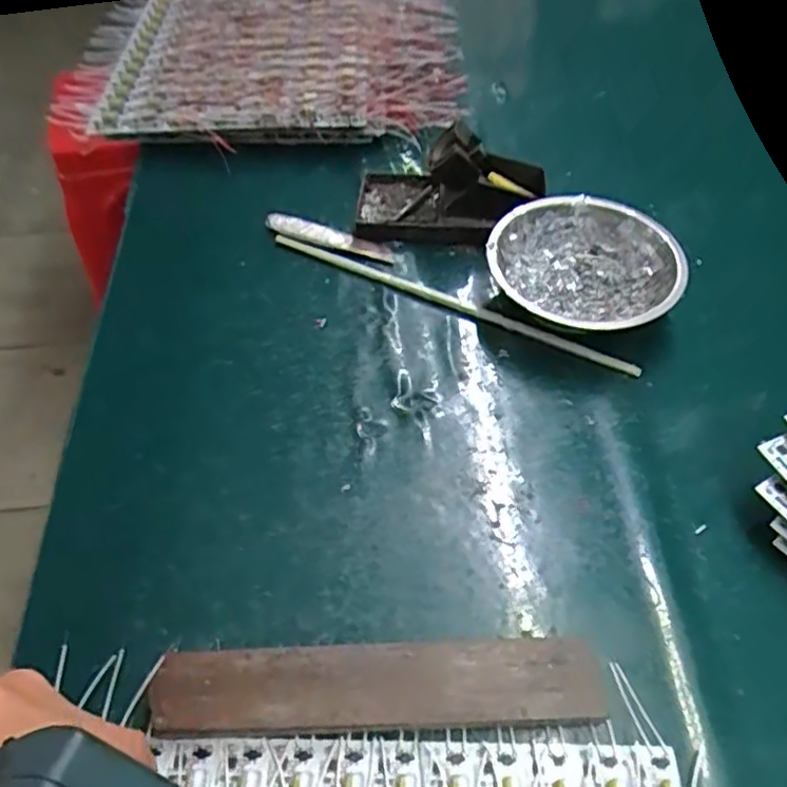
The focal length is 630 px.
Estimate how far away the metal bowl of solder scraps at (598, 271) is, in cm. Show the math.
Edges: (486, 259), (687, 259)
Real size across the view ≈ 13.7 cm
Size in the image = 687 − 486 = 201 px
Distance = focal length × real size ÷ size in the image = 630 × 13.7 ÷ 201 = 42.9 cm
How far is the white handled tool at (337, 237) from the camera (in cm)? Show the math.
Edges: (265, 218), (395, 259)
Real size across the view ≈ 10.1 cm
Size in the image = √((395 − 265)² + (259 − 218)²) = 136 px
Distance = focal length × real size ÷ size in the image = 630 × 10.1 ÷ 136 = 46.8 cm
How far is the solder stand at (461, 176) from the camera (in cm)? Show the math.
Edges: (361, 179), (546, 186)
Real size across the view ≈ 13.4 cm
Size in the image = √((546 − 361)² + (186 − 179)²) = 185 px
Distance = focal length × real size ÷ size in the image = 630 × 13.4 ÷ 185 = 45.6 cm
